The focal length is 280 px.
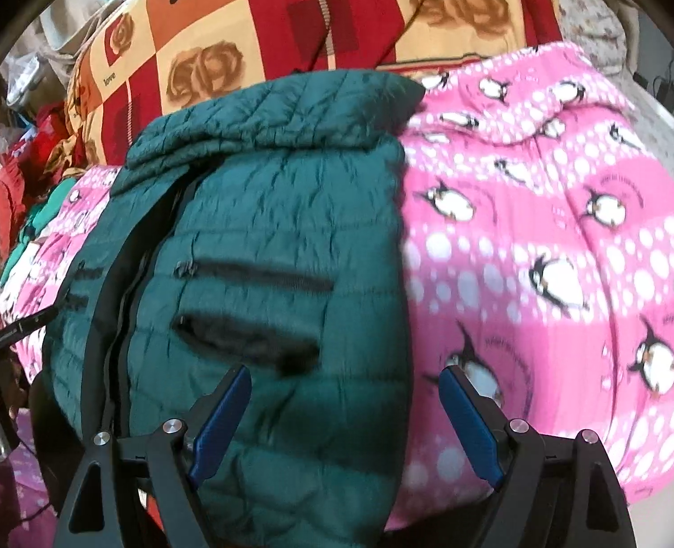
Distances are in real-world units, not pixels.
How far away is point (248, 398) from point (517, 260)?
0.19 metres

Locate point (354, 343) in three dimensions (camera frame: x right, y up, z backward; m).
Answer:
(0.008, -0.033, -0.128)

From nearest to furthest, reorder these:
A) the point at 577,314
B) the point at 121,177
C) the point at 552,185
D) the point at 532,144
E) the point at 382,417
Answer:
the point at 382,417 < the point at 577,314 < the point at 552,185 < the point at 532,144 < the point at 121,177

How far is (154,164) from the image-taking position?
0.963ft

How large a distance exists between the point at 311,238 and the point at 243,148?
0.599ft

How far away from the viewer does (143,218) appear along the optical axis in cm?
22.9

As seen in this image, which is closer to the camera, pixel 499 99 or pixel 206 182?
pixel 206 182

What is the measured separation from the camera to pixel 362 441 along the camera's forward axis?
107 mm

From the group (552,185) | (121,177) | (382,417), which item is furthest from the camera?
(121,177)

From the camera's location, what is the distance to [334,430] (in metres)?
0.11

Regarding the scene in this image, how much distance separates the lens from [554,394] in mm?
111

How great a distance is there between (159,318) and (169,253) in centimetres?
5.8

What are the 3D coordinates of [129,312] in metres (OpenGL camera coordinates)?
(-0.167, -0.027, -0.175)

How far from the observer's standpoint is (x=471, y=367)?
13.4 cm

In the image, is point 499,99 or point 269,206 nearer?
point 269,206

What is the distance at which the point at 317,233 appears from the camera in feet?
0.55

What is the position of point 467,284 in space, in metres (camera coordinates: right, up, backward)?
(0.083, -0.006, -0.161)

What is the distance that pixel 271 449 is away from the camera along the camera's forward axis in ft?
0.36

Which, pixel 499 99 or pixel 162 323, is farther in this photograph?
pixel 499 99

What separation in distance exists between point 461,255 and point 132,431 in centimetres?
25.7

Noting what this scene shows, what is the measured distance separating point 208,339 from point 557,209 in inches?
11.84

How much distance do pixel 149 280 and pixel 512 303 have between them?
26.5 cm

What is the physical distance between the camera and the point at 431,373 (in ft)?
0.45
